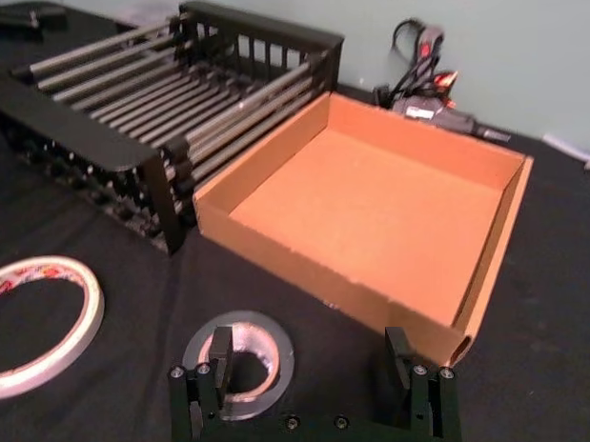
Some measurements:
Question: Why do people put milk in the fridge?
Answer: Keeping milk cold slows down spoiling.

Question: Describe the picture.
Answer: A gripper's view shows a shallow open box, two rolls of tape, a black rack with metal rods, and a dark device with a cable, all on a dark surface by a pale wall.

Question: Could you check which is nearer to the camera, pixel <447, 210> or pixel <73, 377>?
Answer: pixel <73, 377>

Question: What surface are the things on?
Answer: They are on a dark, nearly black surface.

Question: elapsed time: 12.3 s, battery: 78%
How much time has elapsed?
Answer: The elapsed time is 12.3 s.

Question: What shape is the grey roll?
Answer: It is a round ring with a hole in the middle.

